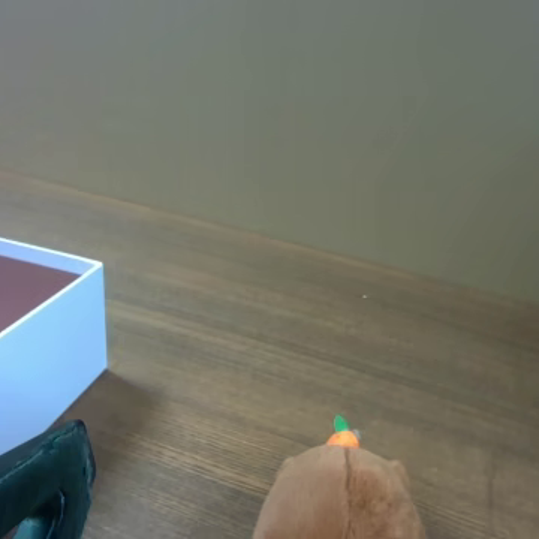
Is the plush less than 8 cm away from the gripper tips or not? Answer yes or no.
no
